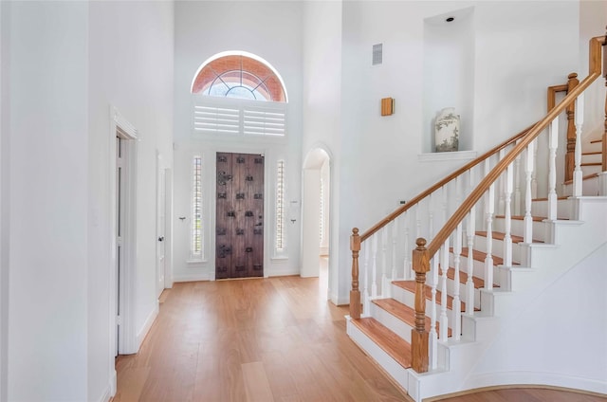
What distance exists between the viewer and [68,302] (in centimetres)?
176

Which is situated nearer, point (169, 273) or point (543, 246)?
point (543, 246)

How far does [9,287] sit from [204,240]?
3.67 metres

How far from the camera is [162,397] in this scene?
2.18 metres

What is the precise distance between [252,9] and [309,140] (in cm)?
258

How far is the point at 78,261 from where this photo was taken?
1.79 metres

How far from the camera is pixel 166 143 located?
4504 millimetres

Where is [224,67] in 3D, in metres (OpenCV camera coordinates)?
(-1.42, -2.39, 5.61)

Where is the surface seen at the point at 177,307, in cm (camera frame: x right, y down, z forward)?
(-161, 136, 399)

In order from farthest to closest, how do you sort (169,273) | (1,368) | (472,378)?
(169,273)
(472,378)
(1,368)

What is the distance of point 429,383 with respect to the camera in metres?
2.16

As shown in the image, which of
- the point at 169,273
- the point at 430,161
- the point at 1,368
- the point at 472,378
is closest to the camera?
the point at 1,368

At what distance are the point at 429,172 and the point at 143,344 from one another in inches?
141

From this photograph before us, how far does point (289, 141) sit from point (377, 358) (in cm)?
397

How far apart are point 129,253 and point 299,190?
334 centimetres

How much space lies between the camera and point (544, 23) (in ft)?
11.0

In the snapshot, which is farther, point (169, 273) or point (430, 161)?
point (169, 273)

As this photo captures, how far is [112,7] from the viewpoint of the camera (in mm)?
2172

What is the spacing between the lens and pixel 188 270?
5250 mm

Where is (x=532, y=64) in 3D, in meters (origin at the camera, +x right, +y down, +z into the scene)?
(2.51, -1.49, 3.42)

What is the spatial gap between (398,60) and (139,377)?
4.31 metres

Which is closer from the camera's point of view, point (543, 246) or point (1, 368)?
point (1, 368)

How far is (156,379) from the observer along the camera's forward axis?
7.88 feet
